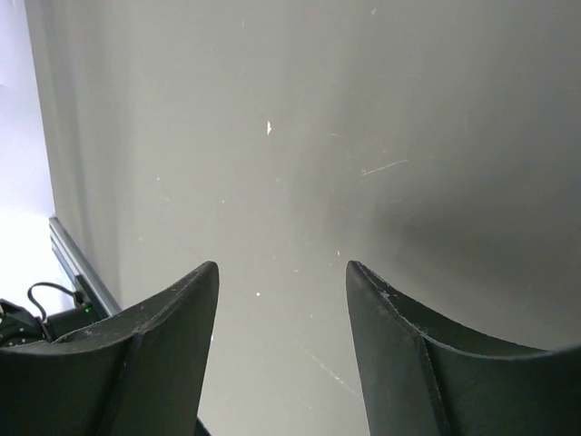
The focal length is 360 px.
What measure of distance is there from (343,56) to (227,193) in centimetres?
11.8

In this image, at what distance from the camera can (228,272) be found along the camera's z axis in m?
0.255

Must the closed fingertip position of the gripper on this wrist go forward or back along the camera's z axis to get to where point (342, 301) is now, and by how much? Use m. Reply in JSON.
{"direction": "forward", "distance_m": 0.031}

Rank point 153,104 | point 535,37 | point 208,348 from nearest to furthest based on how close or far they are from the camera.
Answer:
point 535,37
point 208,348
point 153,104

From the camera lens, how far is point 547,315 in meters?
0.115

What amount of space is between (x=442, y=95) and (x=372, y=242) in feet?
0.218

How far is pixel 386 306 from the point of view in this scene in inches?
3.81

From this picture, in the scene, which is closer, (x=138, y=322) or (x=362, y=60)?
(x=138, y=322)

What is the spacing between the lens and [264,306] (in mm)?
230

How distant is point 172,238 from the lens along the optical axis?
12.30 inches

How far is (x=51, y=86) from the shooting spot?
51.4 centimetres

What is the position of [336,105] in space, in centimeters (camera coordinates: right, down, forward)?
(2.1, -5.2, 15.9)

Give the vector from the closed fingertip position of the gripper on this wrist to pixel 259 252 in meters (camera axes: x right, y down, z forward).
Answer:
(-0.016, -0.001, 0.074)

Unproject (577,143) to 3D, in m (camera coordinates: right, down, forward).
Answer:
(0.082, -0.022, 0.101)

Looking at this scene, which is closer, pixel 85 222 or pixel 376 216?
pixel 376 216

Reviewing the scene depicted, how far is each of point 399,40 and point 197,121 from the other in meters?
0.154

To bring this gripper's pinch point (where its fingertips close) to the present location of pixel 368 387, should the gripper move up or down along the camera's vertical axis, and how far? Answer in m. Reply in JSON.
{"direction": "down", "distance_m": 0.033}

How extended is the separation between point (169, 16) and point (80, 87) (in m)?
0.240

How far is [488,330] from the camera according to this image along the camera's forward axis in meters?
0.129

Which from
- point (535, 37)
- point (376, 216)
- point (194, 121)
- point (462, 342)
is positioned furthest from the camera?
point (194, 121)

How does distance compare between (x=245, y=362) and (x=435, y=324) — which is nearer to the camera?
(x=435, y=324)

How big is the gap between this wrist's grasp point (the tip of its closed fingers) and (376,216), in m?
0.047

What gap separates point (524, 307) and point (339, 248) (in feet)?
0.260

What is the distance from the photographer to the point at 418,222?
0.141 meters

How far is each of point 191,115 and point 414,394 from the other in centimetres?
22.9

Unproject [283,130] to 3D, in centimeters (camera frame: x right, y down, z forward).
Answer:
(-0.4, -4.7, 18.6)

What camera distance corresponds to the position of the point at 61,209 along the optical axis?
0.631m
